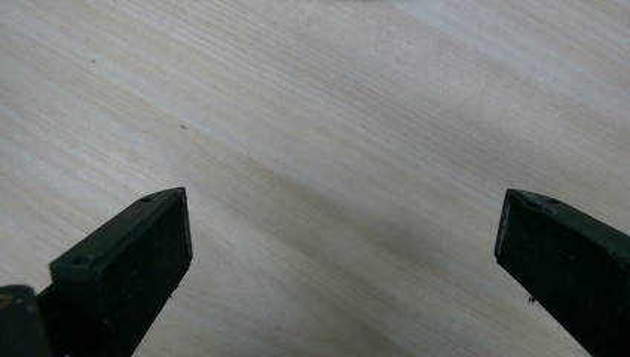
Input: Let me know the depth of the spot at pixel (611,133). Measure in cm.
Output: 12.4
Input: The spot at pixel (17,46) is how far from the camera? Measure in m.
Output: 0.137
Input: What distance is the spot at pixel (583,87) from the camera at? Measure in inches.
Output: 4.9
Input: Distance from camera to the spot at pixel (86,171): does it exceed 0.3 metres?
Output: no
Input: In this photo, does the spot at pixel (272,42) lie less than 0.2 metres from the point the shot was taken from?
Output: yes
